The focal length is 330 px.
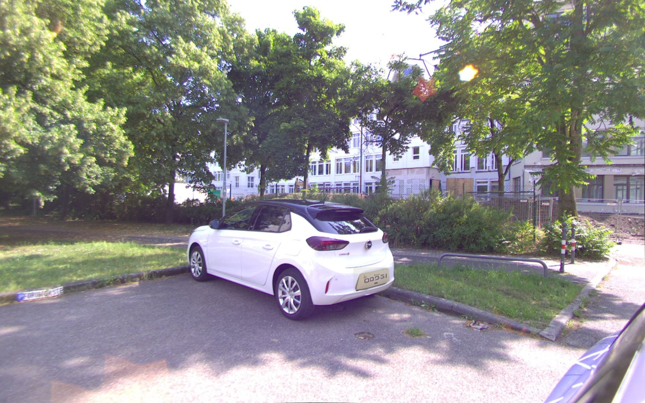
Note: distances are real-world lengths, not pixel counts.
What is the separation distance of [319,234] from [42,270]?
5888 millimetres

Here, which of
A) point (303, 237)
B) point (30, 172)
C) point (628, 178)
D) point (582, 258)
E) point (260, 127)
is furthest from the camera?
point (628, 178)

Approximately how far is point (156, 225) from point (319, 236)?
16.5m

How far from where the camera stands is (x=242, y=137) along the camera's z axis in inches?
595

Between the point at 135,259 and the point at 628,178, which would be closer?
the point at 135,259

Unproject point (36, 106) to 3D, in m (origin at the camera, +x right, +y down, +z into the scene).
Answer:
(-7.79, -2.42, 9.23)

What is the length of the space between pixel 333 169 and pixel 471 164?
78.7 ft

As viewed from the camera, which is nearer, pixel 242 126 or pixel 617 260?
pixel 617 260

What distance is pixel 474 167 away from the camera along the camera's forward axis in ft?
138

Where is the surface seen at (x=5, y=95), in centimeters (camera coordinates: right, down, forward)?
(-760, -240, 811)

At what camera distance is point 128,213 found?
19144 millimetres

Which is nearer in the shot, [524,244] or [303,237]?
[303,237]

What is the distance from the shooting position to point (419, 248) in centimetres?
1070

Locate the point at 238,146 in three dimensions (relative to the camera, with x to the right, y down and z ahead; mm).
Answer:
(-3804, -2369, 15962)

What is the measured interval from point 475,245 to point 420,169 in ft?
115

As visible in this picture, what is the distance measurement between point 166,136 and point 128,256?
7007 millimetres

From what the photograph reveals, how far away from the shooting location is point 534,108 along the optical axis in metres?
8.46

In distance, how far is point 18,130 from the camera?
8610 millimetres

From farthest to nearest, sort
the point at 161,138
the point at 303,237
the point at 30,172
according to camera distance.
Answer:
the point at 161,138, the point at 30,172, the point at 303,237

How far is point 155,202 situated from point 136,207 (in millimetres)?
975

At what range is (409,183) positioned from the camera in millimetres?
44764

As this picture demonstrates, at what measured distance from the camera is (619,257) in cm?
1024

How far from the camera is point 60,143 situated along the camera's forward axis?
864 centimetres
